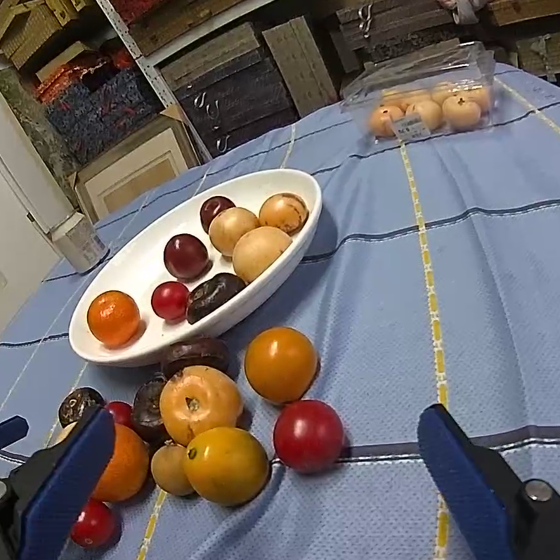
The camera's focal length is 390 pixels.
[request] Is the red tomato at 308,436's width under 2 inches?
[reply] yes
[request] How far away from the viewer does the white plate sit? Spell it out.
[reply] sixteen inches
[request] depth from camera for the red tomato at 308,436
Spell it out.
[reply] six inches
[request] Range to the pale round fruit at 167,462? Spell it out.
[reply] seven inches
